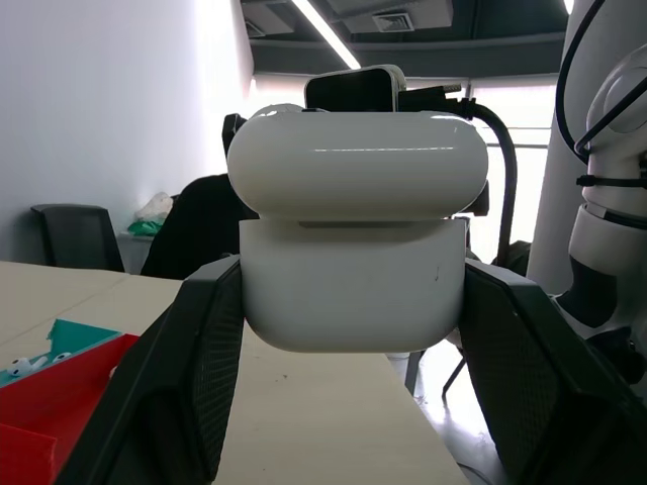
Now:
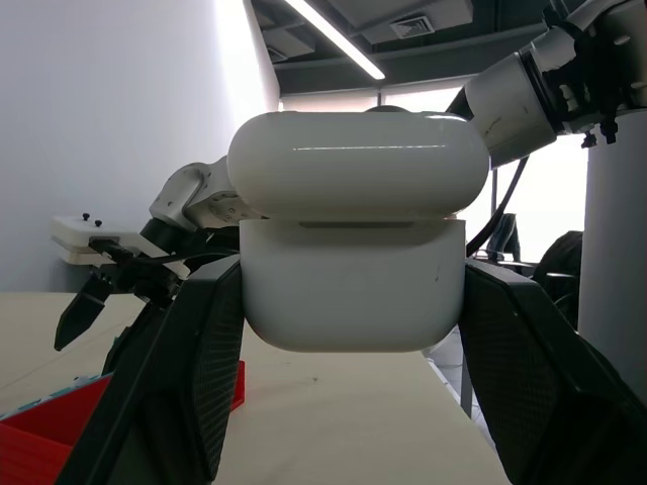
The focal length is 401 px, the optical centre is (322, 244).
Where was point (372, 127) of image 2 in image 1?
moved
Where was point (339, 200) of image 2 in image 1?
moved
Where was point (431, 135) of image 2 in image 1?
moved
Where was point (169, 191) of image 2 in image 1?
moved
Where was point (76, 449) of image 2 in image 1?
on the gripper
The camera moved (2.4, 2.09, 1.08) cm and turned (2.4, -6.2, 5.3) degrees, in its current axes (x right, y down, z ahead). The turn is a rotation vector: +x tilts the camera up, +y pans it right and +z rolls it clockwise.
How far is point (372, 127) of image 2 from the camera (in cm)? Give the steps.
Same point in image 1: it moved, so can't triangulate
Depth by eye ≈ 7.5 cm
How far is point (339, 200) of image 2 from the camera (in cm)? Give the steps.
Same point in image 1: it moved, so can't triangulate
Depth by eye ≈ 7.6 cm
